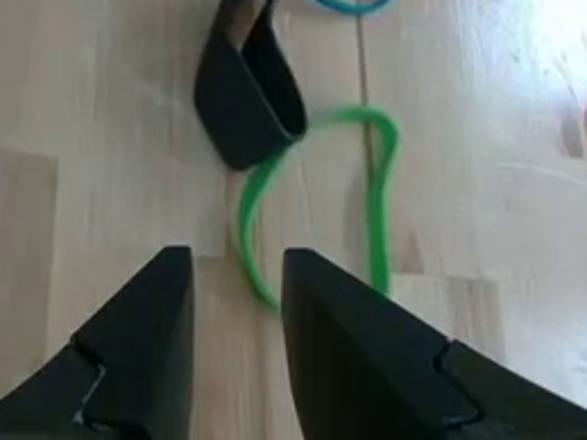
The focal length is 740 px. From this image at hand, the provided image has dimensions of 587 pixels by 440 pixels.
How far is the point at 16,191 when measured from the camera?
16.5 centimetres

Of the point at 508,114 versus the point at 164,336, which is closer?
the point at 164,336

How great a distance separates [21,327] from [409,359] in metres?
0.111

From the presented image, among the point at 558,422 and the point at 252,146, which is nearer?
the point at 558,422

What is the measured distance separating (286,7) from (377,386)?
0.164m

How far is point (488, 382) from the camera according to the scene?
70 millimetres

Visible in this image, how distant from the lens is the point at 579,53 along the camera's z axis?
0.897 feet

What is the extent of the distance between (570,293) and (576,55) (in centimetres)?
8.6

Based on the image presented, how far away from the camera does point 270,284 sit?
0.631 feet

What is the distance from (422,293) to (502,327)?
0.029m

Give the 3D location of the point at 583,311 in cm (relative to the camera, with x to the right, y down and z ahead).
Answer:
(8.7, 2.7, 24.5)

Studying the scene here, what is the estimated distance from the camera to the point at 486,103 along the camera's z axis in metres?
0.245

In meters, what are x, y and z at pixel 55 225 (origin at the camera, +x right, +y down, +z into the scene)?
(-0.056, 0.001, 0.168)

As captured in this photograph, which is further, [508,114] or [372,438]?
[508,114]

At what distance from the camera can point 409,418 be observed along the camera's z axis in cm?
6.5

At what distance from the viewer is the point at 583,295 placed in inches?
9.69

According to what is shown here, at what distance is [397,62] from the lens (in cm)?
23.1

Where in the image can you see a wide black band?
(252, 75)

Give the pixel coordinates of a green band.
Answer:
(336, 200)
